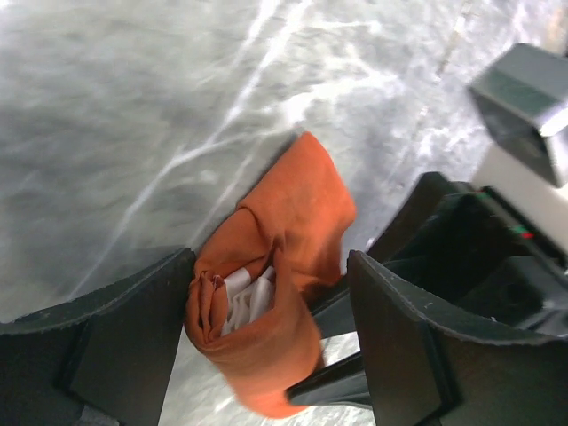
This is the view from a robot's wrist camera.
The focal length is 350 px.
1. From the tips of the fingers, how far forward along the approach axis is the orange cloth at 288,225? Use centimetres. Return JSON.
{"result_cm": 2.5}
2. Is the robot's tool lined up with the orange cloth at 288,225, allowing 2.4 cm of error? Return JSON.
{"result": true}
